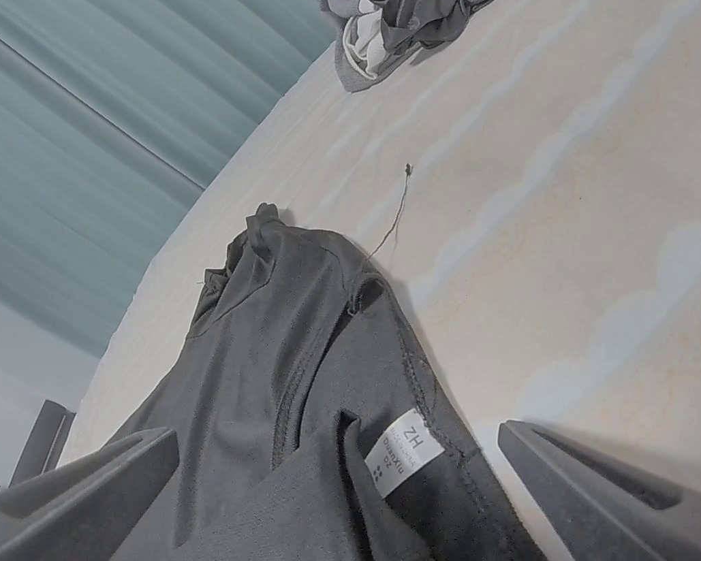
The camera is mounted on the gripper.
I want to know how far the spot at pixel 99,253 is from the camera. About 175.9 cm from the camera.
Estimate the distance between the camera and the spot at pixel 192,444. Roughly 21.9 cm.
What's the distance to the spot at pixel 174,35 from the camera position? 118.9 cm from the camera.
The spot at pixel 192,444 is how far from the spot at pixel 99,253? Somewhere around 206.2 cm.
